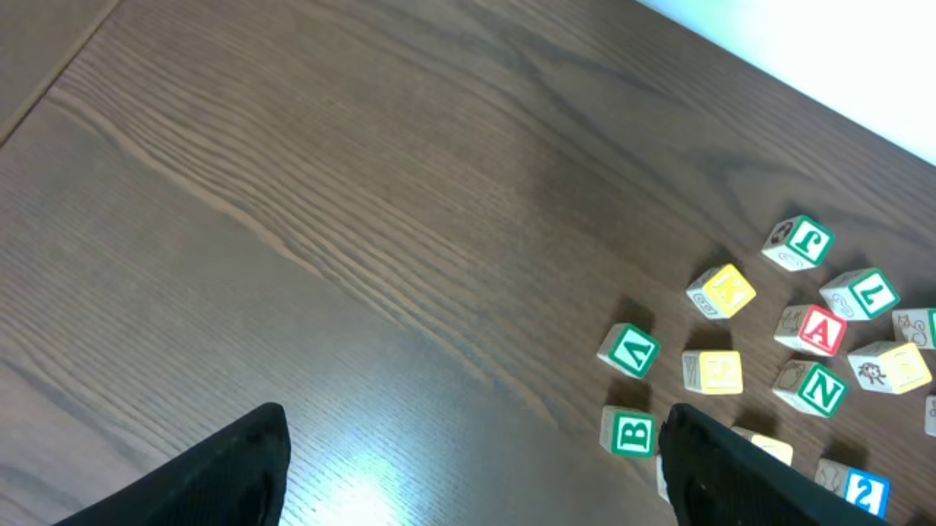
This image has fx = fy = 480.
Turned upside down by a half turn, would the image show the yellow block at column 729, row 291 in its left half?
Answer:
yes
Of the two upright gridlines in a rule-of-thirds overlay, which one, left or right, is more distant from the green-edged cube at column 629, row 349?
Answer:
left
